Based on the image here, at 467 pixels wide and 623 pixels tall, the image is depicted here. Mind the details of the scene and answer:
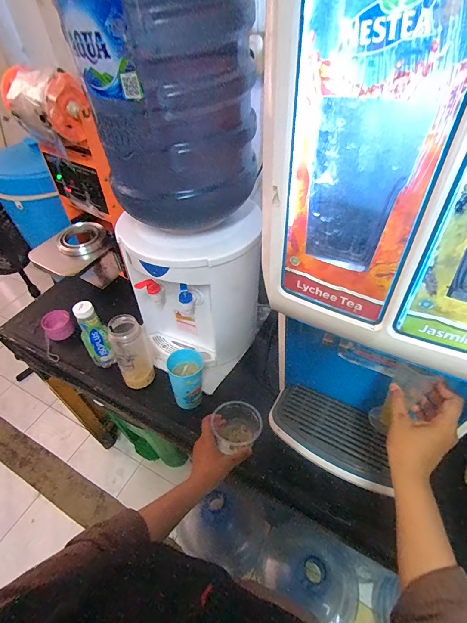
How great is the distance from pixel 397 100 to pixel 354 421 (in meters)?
0.493

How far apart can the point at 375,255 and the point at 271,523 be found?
0.912 meters

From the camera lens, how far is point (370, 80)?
21.7 centimetres

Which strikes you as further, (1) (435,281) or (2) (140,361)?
(2) (140,361)

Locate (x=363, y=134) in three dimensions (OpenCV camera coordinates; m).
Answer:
(0.093, -0.126, 0.238)

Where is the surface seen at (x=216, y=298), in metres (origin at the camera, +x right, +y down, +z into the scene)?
(-0.035, -0.025, 0.656)

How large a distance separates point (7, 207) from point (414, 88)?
1297 millimetres

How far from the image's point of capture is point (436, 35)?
0.189m

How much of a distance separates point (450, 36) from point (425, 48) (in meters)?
0.012

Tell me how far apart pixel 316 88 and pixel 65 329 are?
84.3 centimetres

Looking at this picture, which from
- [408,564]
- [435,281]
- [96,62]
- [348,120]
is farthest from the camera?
[96,62]

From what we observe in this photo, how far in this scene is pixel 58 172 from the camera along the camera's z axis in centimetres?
82.6

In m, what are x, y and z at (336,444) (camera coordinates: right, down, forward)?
(0.178, 0.233, 0.559)

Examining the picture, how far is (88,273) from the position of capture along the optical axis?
3.361ft

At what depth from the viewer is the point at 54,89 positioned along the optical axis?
607mm

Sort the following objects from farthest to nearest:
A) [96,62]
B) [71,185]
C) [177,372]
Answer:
[71,185], [177,372], [96,62]

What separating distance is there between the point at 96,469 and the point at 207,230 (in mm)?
1344

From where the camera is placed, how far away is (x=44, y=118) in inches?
25.45

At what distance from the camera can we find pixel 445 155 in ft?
0.718

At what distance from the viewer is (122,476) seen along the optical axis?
1383 millimetres

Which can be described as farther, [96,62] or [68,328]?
[68,328]

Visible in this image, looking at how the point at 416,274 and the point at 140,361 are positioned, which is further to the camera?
the point at 140,361

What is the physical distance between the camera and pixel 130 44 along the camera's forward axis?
369 mm
